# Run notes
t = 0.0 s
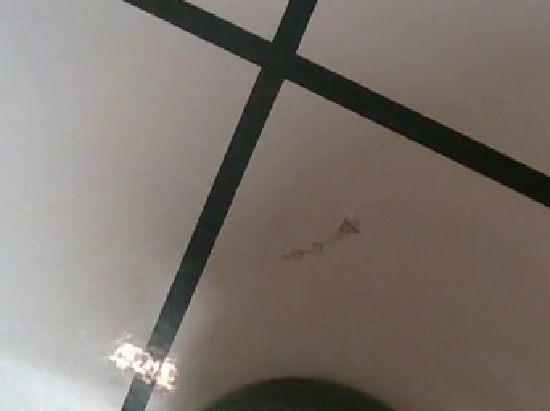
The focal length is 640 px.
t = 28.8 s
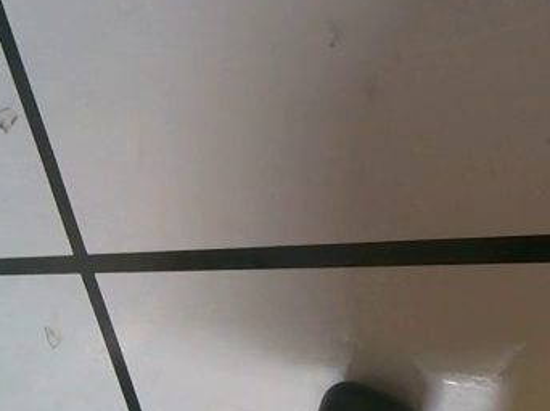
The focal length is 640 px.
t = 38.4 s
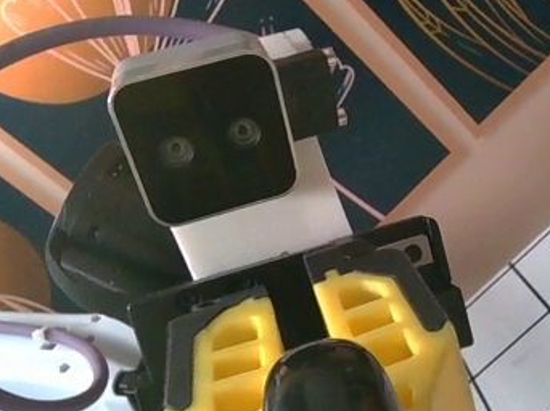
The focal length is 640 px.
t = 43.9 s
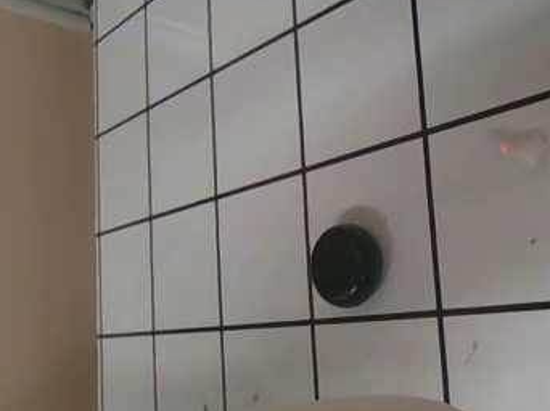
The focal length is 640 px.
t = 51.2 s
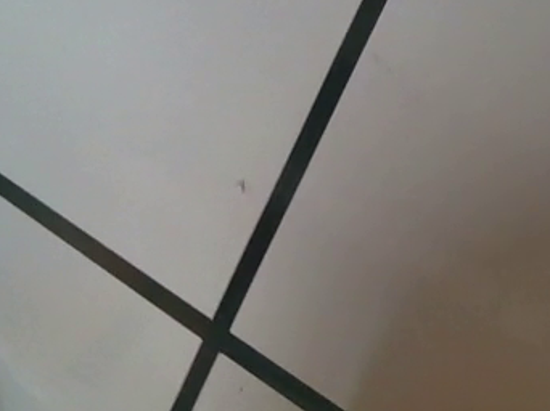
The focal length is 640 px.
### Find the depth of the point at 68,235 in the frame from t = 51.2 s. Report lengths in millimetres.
Looking through the camera, the point at 68,235 in the frame from t = 51.2 s is about 125 mm away.

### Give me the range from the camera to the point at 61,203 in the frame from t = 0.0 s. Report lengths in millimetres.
The image puts the point at 61,203 in the frame from t = 0.0 s at a depth of 110 mm.

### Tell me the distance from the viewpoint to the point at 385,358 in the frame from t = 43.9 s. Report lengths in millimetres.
From where the picture was taken, the point at 385,358 in the frame from t = 43.9 s is about 357 mm away.

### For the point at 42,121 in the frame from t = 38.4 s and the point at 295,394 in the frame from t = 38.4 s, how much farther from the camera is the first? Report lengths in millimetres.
The camera's distance to the point at 42,121 in the frame from t = 38.4 s is greater than its distance to the point at 295,394 in the frame from t = 38.4 s by 601 mm.

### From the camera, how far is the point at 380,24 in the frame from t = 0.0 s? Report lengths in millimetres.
The distance between the camera and the point at 380,24 in the frame from t = 0.0 s comes out to 91 mm.

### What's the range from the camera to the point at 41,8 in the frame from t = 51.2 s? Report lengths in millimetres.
The distance from the camera to the point at 41,8 in the frame from t = 51.2 s is 131 mm.

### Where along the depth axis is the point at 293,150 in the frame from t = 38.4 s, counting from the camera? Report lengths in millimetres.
The distance between the lens and the point at 293,150 in the frame from t = 38.4 s is 172 mm.

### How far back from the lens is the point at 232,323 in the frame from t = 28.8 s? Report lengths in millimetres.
The distance between the camera and the point at 232,323 in the frame from t = 28.8 s comes out to 114 mm.

